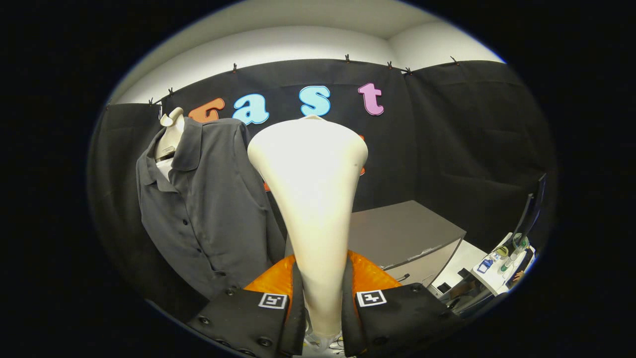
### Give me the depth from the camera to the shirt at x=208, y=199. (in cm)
30.5 cm

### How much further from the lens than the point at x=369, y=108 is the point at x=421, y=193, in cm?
19.0 cm

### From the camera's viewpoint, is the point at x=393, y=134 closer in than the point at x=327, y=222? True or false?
false

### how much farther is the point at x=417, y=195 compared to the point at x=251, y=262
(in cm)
96.6 cm

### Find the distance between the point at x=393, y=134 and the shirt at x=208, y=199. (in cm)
128.7 cm

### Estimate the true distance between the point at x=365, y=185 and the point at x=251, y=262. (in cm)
104.0 cm

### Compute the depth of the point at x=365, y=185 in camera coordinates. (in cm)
121.0 cm

